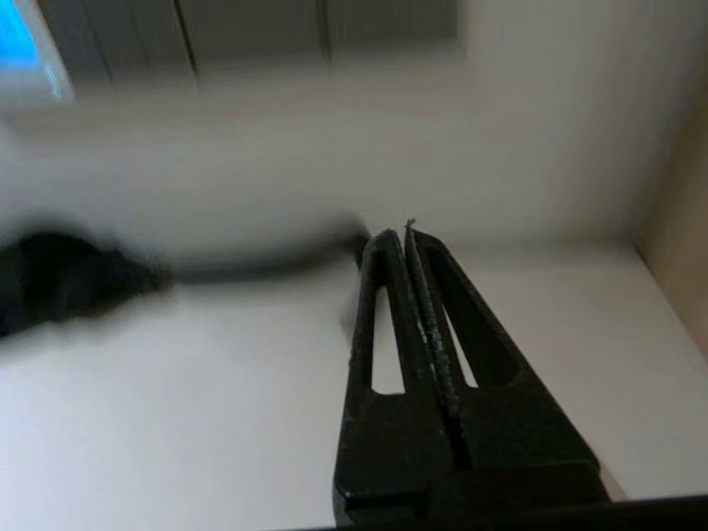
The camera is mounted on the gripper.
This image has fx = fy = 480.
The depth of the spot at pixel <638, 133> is 34.9cm.
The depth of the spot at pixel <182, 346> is 37.5cm.
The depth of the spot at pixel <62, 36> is 28.6cm.
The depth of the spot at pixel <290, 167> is 37.0cm.
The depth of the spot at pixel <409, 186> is 38.2cm.
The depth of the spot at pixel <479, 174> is 37.5cm.
